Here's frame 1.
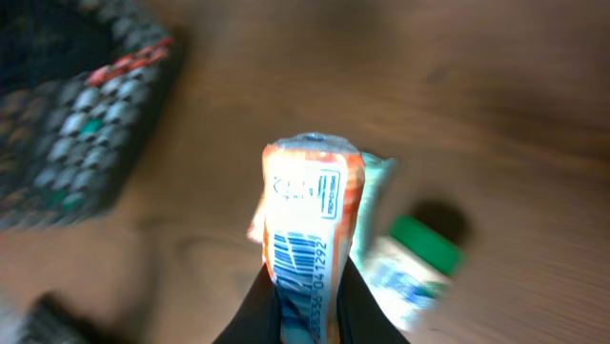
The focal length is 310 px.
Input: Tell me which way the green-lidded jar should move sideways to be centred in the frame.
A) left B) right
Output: A)
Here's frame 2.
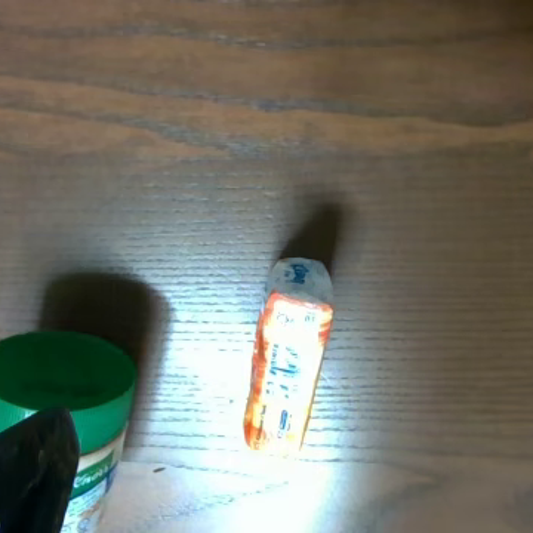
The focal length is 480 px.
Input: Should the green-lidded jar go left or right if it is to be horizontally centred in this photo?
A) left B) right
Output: B)
